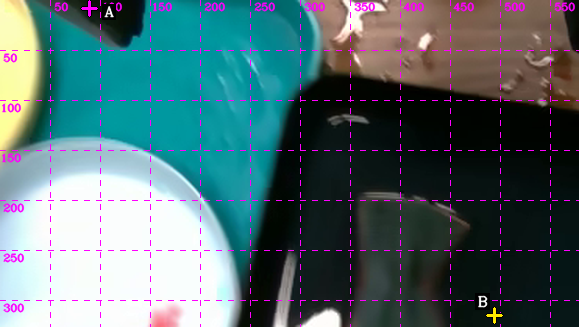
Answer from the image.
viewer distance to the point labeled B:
240 millimeters.
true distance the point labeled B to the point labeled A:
227 millimeters.
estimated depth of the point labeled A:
85 millimeters.
